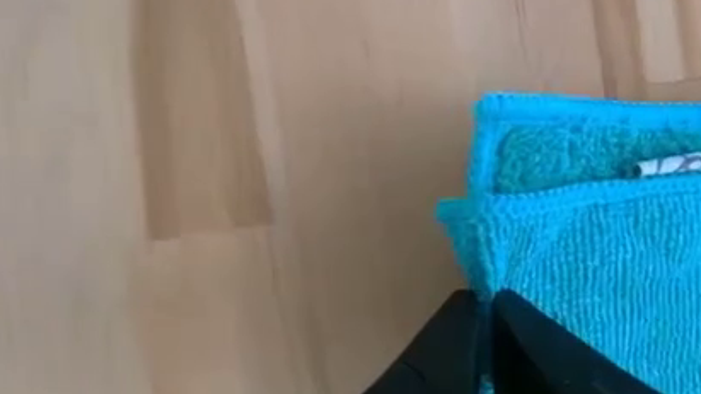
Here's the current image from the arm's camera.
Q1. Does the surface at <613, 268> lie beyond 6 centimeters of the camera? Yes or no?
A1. Yes.

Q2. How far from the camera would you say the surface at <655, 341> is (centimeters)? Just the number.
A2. 11.2

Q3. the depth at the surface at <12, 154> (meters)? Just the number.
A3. 0.138

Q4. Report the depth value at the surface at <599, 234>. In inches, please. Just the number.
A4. 4.4

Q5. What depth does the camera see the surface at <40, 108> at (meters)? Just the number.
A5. 0.136

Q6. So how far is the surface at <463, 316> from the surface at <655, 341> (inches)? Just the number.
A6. 2.2

